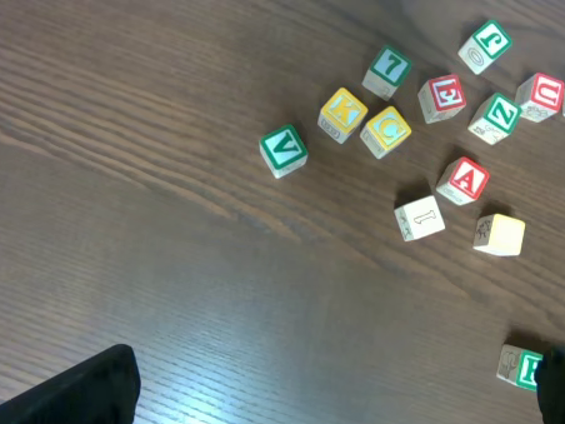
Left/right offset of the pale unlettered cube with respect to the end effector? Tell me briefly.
144 millimetres to the right.

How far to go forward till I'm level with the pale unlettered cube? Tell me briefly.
240 millimetres forward.

